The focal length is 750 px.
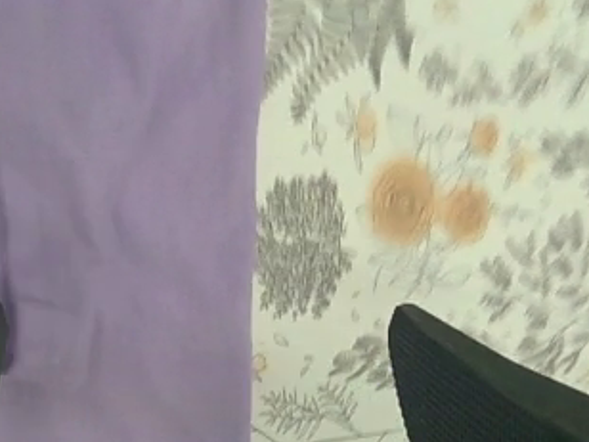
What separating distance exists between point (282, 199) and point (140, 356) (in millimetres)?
87

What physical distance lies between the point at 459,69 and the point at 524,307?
131 millimetres

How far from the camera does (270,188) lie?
313 millimetres

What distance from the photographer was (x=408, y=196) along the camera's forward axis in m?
0.35

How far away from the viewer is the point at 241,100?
300mm

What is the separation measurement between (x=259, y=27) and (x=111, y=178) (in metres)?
0.09

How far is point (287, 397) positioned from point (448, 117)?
149 millimetres

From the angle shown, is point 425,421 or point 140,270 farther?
point 140,270

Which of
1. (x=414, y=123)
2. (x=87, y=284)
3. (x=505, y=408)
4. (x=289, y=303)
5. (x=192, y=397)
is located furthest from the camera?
(x=414, y=123)

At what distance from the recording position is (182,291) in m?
0.29

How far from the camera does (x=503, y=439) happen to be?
0.317ft

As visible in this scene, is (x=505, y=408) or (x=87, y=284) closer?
(x=505, y=408)

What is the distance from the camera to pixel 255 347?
1.039ft

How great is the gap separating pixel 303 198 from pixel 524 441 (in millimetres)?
235

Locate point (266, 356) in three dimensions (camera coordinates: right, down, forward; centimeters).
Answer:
(-1.2, 5.8, 32.0)

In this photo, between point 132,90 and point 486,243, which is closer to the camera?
point 132,90

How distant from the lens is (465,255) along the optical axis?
37.9 centimetres

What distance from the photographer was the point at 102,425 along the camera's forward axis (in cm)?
27.9

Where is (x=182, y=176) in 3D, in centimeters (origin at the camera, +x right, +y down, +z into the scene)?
(-4.4, -1.7, 28.9)

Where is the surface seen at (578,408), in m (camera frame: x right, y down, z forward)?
(0.034, 0.023, 0.096)

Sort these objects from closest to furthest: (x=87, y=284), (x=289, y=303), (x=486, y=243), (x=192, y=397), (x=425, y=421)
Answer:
(x=425, y=421) → (x=87, y=284) → (x=192, y=397) → (x=289, y=303) → (x=486, y=243)

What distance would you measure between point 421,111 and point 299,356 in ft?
0.41

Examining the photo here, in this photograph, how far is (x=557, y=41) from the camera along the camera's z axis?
15.70 inches
